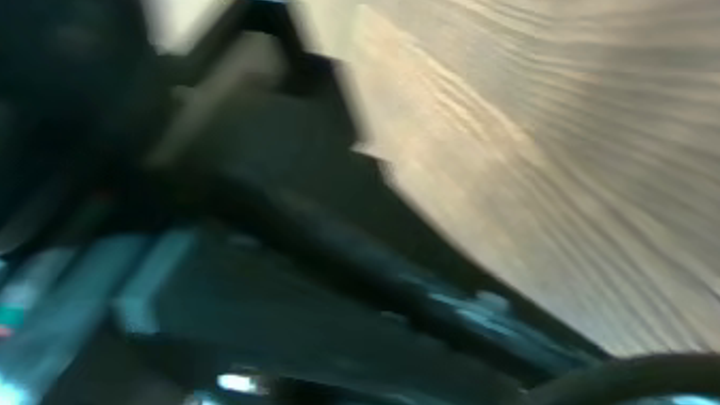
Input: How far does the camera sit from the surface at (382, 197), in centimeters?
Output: 11.9cm
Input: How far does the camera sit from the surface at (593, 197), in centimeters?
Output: 26.6cm
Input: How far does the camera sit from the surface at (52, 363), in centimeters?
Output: 10.4cm
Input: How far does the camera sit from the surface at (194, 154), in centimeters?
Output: 11.9cm
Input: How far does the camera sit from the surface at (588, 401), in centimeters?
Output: 9.0cm
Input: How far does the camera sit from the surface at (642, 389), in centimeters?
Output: 9.1cm
